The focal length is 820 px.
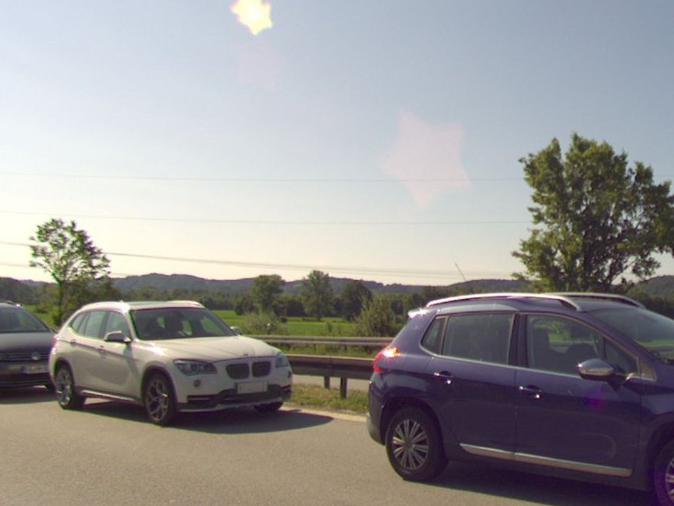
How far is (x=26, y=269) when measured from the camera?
67.2 m

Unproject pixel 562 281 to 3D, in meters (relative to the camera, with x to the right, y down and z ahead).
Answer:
(8.29, 0.98, 29.24)

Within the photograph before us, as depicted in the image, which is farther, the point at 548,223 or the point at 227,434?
the point at 548,223

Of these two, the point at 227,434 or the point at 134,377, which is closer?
the point at 227,434

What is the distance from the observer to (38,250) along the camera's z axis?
68.5 metres

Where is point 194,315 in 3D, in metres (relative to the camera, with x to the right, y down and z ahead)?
(-2.03, 0.89, 12.61)

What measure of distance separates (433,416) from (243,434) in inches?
153

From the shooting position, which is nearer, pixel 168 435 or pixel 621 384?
pixel 621 384

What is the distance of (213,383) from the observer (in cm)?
1044

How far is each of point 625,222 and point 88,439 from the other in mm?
26396

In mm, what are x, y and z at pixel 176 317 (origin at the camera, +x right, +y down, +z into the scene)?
(-2215, 901, 12301)

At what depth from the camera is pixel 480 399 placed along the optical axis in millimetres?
6235

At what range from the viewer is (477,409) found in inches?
248

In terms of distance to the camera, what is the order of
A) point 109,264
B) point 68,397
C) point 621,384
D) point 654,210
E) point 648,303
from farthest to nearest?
point 109,264, point 654,210, point 68,397, point 648,303, point 621,384

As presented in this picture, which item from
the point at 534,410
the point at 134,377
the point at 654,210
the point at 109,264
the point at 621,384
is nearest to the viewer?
the point at 621,384

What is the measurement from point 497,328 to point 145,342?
5.46 m

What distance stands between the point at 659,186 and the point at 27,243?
5259 cm

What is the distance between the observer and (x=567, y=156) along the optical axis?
1254 inches

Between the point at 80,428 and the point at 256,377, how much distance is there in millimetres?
2286

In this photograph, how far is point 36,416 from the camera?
1248cm

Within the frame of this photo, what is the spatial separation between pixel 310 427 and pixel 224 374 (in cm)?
126

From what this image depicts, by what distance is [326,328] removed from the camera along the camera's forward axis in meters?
42.0

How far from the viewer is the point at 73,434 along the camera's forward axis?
10383 millimetres
